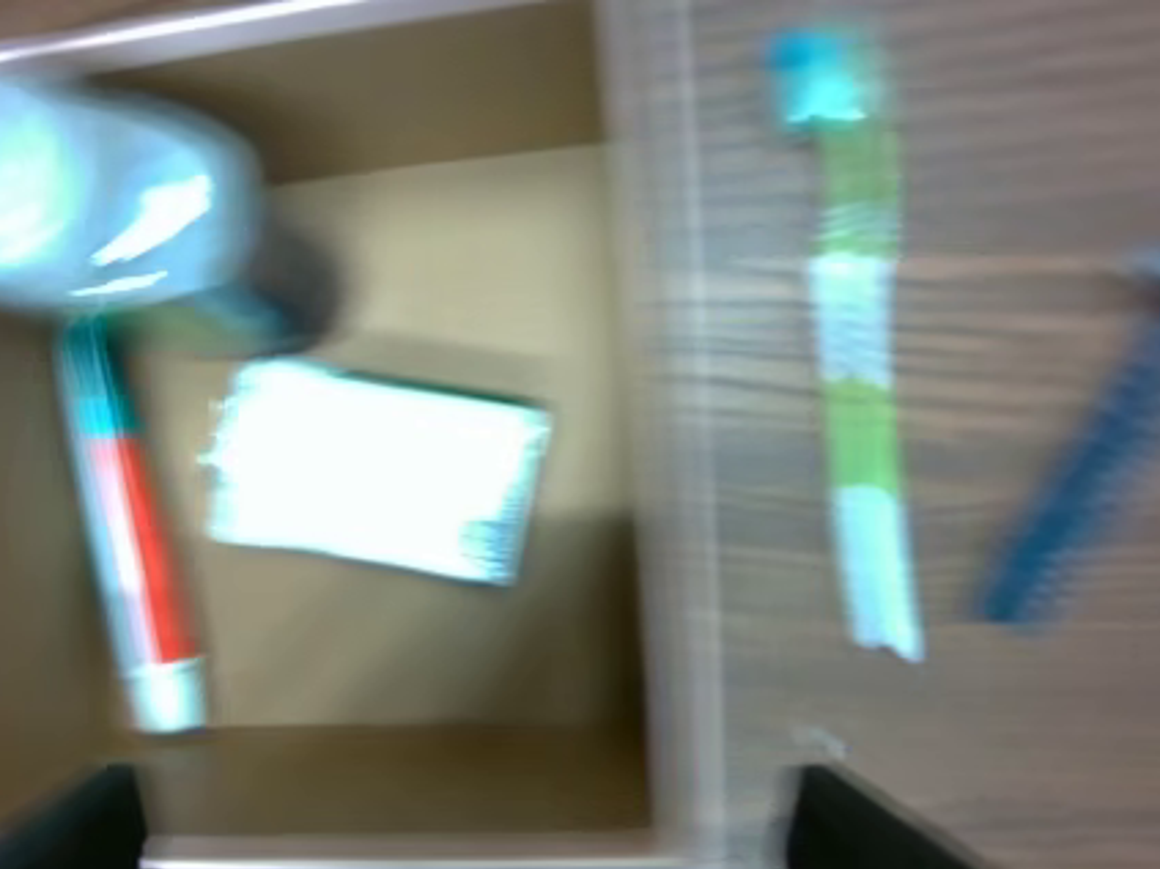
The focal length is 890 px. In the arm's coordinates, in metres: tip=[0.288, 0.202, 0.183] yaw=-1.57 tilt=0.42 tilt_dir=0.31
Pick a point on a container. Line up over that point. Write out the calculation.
Container: at (467, 727)
Going straight down, the gripper lands at: (532, 582)
Gap right in the image ≈ -0.021 m
Gap up in the image ≈ -0.048 m
Image right, in the arm's axes = (cos(yaw), sin(yaw)) = (cos(-1.57), sin(-1.57)) = (0.001, -1.000)
Image up, in the arm's axes = (-sin(yaw), cos(yaw)) = (1.000, 0.001)
Move = gap right × image right + gap up × image up = -0.021 × (0.001, -1.000) + (-0.048) × (1.000, 0.001) = (-0.048, 0.021) m
Target = tip + move = (0.288, 0.202) + (-0.048, 0.021) = (0.240, 0.223) m
Distance to move = √((-0.048)² + 0.021²) = 0.052 m
Already lined up (within 0.02 m)? 0.052 ≥ 0.02, so no
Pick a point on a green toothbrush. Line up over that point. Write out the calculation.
Green toothbrush: at (826, 56)
Going straight down, the gripper lands at: (532, 582)
Gap right in the image ≈ 0.086 m
Gap up in the image ≈ 0.160 m
Image right, in the arm's axes = (cos(yaw), sin(yaw)) = (cos(-1.57), sin(-1.57)) = (0.001, -1.000)
Image up, in the arm's axes = (-sin(yaw), cos(yaw)) = (1.000, 0.001)
Move = gap right × image right + gap up × image up = 0.086 × (0.001, -1.000) + 0.160 × (1.000, 0.001) = (0.160, -0.086) m
Target = tip + move = (0.288, 0.202) + (0.160, -0.086) = (0.448, 0.116) m
Distance to move = √(0.160² + (-0.086)²) = 0.182 m
Already lined up (within 0.02 m)? 0.182 ≥ 0.02, so no
